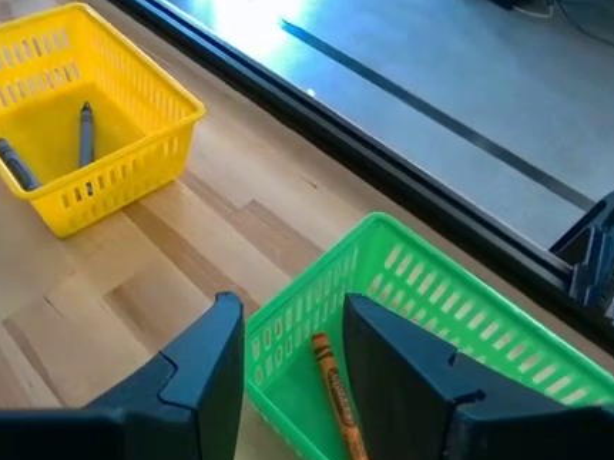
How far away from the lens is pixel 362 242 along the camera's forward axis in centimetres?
23.6

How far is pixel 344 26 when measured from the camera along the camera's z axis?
2.16m

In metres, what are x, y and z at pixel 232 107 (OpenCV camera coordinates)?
(-0.058, -0.096, 0.357)

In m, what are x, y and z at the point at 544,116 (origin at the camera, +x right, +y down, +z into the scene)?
(0.949, -0.459, 1.965)

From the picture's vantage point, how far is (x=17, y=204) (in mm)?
269

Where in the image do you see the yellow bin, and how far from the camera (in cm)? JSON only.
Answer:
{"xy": [63, 113], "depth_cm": 31.9}

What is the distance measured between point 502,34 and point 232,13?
4.242ft

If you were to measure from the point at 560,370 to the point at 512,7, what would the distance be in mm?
2762

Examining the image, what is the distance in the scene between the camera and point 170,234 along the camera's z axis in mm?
276

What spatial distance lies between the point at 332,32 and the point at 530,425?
2263 millimetres

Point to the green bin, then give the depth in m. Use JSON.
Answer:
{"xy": [440, 298], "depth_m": 0.235}

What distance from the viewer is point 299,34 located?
2.06m

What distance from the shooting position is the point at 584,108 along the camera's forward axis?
204.4 centimetres

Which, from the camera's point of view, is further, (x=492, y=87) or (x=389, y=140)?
(x=492, y=87)

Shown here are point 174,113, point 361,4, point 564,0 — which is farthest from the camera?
point 564,0

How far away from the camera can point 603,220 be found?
0.998 ft

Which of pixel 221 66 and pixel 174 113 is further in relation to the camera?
pixel 221 66

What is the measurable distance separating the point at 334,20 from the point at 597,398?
223.2 centimetres

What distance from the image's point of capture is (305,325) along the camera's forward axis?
0.23m
